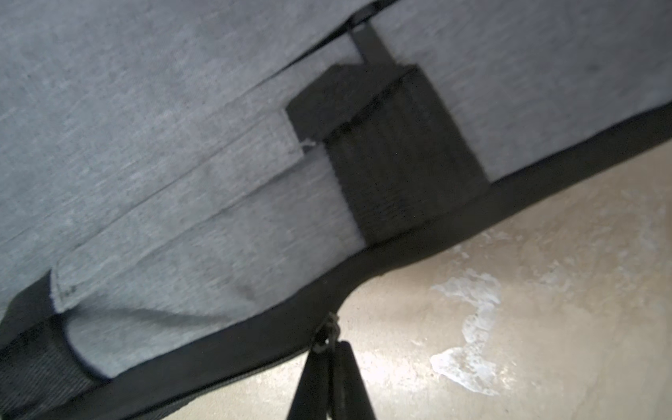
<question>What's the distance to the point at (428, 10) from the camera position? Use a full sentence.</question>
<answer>The point at (428, 10) sits 9.7 cm from the camera.</answer>
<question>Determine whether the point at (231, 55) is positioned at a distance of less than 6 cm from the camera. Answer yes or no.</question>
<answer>no</answer>
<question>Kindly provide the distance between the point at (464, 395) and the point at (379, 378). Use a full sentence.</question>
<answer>Taking depth into account, the point at (464, 395) and the point at (379, 378) are 4.4 cm apart.</answer>
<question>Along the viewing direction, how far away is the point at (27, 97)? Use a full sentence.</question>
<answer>In camera coordinates, the point at (27, 97) has a depth of 11.3 cm.</answer>
